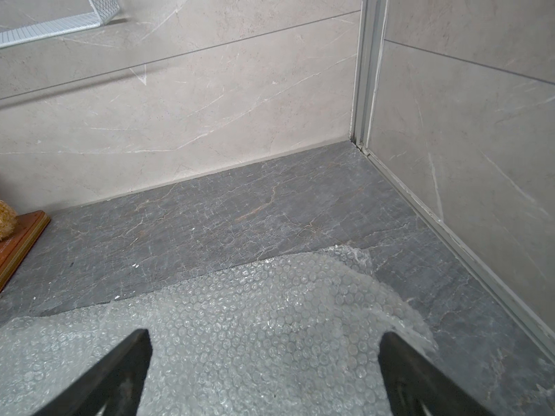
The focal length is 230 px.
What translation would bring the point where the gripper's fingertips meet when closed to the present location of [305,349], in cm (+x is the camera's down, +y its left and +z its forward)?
(9.8, -3.4, 17.0)

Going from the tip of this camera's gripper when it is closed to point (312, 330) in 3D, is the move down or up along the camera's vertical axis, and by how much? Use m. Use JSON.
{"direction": "down", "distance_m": 0.085}

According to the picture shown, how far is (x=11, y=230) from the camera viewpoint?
0.430 metres

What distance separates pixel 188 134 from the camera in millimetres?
529

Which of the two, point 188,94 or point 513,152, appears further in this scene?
point 188,94

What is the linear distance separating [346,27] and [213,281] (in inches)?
19.95

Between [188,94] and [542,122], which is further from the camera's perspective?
[188,94]

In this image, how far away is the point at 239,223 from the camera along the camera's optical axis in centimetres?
42.4

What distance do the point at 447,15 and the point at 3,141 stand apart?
0.817 m

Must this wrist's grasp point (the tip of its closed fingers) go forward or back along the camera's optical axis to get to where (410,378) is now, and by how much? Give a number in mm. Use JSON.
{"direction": "back", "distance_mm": 19}

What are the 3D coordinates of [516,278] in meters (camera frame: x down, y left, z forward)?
(0.089, -0.321, 0.325)

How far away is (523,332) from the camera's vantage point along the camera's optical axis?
0.848 feet

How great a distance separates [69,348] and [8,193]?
1.506ft

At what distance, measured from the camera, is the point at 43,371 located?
0.275 metres

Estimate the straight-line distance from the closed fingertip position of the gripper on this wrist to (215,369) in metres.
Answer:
0.213

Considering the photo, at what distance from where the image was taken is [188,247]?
39.7 cm

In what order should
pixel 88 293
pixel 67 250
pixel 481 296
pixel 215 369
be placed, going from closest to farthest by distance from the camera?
pixel 215 369 → pixel 481 296 → pixel 88 293 → pixel 67 250

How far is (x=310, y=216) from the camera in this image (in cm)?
41.6

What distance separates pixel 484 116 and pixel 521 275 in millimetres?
203

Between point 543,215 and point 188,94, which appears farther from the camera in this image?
point 188,94

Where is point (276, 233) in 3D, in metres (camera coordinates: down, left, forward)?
(0.040, 0.004, 0.396)

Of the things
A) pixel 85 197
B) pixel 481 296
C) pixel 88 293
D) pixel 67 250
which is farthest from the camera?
pixel 85 197

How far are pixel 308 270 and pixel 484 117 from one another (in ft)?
1.006

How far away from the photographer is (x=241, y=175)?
0.533 meters

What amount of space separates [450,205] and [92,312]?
58.0 centimetres

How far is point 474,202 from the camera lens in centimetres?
36.4

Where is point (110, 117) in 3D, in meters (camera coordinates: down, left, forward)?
(-0.176, 0.348, 0.474)
